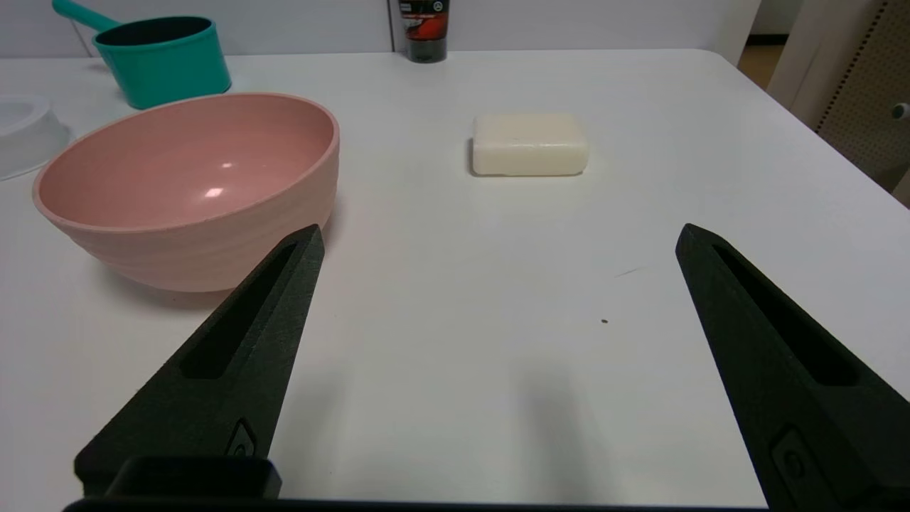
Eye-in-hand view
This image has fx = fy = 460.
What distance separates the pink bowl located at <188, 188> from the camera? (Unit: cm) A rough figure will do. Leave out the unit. 30
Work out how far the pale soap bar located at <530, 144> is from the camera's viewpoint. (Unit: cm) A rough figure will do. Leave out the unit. 34
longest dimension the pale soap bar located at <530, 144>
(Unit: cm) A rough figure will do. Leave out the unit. 9
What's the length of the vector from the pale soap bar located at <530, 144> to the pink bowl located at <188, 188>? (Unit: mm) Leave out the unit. 238
